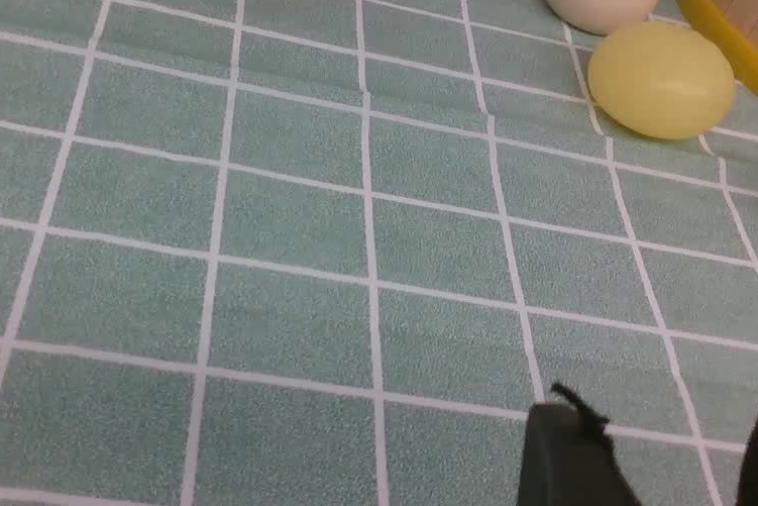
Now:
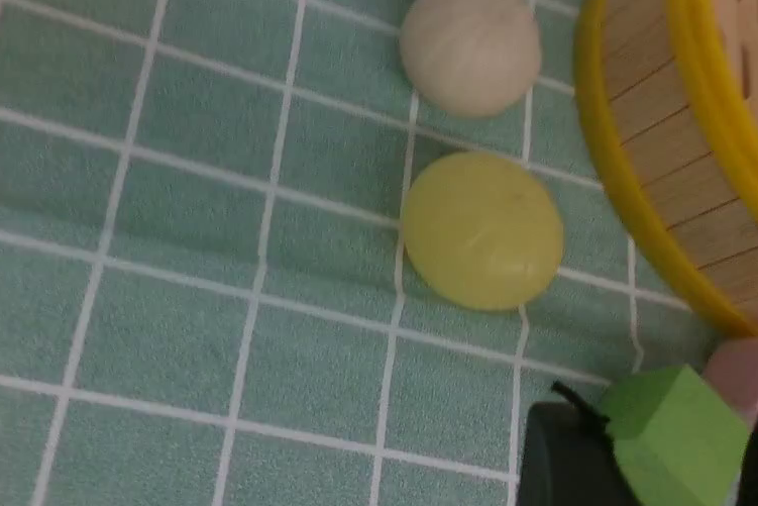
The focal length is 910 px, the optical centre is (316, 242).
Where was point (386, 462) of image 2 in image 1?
[642, 249]
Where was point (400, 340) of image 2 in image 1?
[618, 170]
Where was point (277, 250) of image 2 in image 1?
[497, 112]
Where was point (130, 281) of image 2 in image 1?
[392, 127]
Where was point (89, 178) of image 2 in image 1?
[339, 69]
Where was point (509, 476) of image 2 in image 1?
[754, 263]
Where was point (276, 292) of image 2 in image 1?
[506, 135]
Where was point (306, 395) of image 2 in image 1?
[557, 203]
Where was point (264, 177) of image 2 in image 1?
[469, 71]
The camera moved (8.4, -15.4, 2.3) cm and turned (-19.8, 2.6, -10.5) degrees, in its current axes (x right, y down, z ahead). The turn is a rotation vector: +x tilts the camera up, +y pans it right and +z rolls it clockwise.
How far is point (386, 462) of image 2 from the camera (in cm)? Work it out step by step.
In image 1: (642, 249)
Lens distortion: small
Without the rotation = (642, 249) rotated by (19.8, -2.6, 10.5) degrees = (633, -14)
Shift in y = -14 - 462 = -476 px
Pixels from centre = -14 - 242 = -256 px
Depth = (focal length * move down - pixels from centre * move ahead) / shift = (910 * (-15.4) - (-256) * 2.3) / (-476) = (-14014 - (-588.8)) / (-476) = -13425.2 / (-476) = 28.2 cm
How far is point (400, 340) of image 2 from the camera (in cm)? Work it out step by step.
In image 1: (618, 170)
Lens distortion: small
Without the rotation = (618, 170) rotated by (19.8, -2.6, 10.5) degrees = (634, -104)
Shift in y = -104 - 340 = -444 px
Pixels from centre = -104 - 242 = -346 px
Depth = (focal length * move down - pixels from centre * move ahead) / shift = (910 * (-15.4) - (-346) * 2.3) / (-444) = (-14014 - (-795.8)) / (-444) = -13218.2 / (-444) = 29.8 cm
